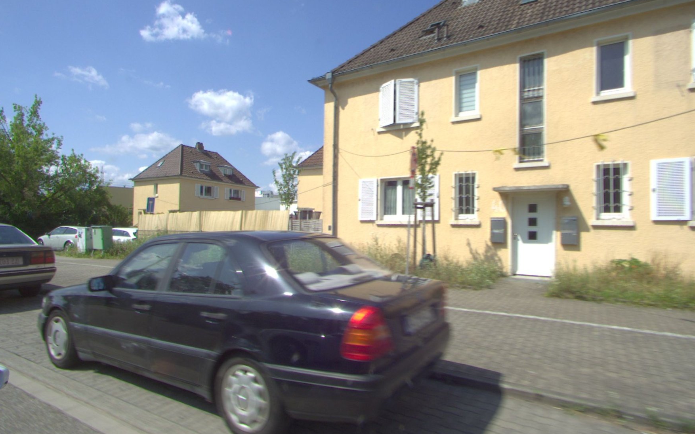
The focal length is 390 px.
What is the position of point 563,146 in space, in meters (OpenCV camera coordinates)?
(5.43, -1.70, 9.71)

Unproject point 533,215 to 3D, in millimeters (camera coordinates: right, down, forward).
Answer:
(4924, -45, 10241)

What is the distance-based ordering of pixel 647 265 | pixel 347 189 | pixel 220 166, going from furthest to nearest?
1. pixel 220 166
2. pixel 347 189
3. pixel 647 265

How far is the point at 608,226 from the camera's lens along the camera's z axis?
9.10 metres

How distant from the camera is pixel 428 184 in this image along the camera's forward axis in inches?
387

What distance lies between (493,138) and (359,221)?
485cm

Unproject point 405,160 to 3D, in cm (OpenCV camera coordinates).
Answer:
(180, -169, 1210)

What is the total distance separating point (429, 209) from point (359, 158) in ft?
9.99

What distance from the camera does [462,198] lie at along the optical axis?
1121cm

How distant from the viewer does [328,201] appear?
13.7 m

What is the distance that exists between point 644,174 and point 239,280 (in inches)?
363

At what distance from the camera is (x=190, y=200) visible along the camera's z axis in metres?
41.7

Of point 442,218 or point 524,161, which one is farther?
point 442,218

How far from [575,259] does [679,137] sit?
3337mm

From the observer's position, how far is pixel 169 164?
43.0 m

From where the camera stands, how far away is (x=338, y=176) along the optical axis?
44.3 feet

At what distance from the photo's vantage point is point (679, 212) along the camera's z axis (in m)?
8.37

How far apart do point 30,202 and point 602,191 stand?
36327mm

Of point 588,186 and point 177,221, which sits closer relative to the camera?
point 588,186

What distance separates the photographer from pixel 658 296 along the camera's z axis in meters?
6.69

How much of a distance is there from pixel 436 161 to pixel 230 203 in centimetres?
3893

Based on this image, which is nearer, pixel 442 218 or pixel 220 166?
pixel 442 218

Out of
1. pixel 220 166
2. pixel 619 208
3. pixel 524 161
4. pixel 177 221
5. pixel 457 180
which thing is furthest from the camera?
pixel 220 166
